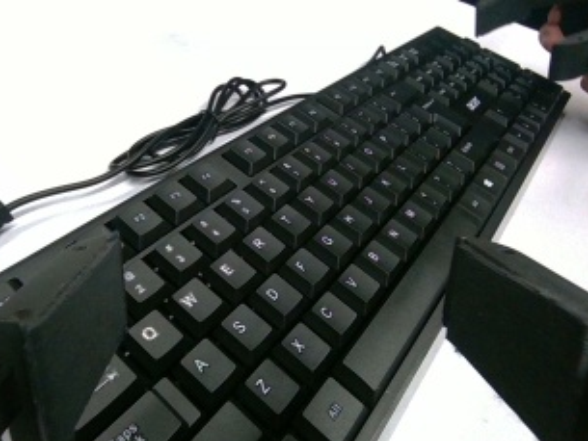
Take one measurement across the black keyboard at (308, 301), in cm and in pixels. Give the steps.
Actual span ≈ 13.9 cm
Endpoints: (220, 148), (382, 427)
Apparent span = √((382 - 220)² + (427 - 148)²) = 323 px
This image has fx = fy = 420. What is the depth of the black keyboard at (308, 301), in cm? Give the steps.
Depth = focal length × actual span / apparent span = 420 × 13.9 / 323 = 18.1 cm
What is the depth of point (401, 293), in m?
0.17
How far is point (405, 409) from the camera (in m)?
0.15
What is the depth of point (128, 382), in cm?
12.5
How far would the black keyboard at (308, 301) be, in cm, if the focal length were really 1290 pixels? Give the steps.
Depth = focal length × actual span / apparent span = 1290 × 13.9 / 323 = 55.5 cm
